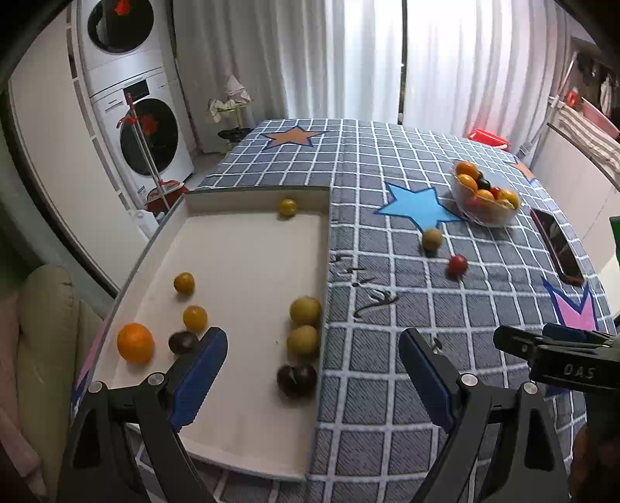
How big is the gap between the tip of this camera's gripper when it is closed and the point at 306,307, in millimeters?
55

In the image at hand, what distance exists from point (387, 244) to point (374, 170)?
0.174 m

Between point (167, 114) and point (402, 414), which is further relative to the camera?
point (167, 114)

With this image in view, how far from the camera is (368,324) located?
0.648 ft

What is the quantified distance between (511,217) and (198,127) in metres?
2.132

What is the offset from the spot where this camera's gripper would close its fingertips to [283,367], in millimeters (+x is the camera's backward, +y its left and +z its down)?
(-28, 20, 39)

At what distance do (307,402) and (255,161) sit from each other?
1.332 feet

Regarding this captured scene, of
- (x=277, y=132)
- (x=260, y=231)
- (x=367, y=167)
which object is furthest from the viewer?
(x=277, y=132)

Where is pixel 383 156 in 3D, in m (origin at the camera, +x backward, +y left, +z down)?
(-0.403, -0.133, -0.201)

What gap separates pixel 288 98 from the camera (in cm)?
130.4

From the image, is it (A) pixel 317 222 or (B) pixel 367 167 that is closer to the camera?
(A) pixel 317 222

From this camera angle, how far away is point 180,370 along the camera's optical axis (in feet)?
0.234

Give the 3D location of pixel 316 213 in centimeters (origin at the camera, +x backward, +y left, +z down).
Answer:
(-29.5, -0.5, -6.3)

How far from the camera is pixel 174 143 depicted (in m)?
1.231

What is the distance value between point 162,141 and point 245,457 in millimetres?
1602

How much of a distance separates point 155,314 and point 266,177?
0.871 ft

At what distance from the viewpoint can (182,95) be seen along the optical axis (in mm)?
1351

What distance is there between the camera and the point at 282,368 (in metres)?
0.158

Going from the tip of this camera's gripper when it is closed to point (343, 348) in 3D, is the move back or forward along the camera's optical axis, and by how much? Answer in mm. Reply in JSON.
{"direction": "forward", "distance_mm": 54}

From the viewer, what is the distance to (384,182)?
341 mm

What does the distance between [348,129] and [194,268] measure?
47.0 centimetres

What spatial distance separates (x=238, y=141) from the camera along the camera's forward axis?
139.7cm

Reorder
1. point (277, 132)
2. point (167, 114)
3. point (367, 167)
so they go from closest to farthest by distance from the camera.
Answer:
point (367, 167) → point (277, 132) → point (167, 114)

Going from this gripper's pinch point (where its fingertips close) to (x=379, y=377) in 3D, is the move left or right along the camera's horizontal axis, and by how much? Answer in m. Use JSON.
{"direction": "right", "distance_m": 0.053}

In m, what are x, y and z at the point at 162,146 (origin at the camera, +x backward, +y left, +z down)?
(-1.132, 0.925, -0.731)

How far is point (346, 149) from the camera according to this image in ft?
1.383

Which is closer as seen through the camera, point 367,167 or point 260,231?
point 260,231
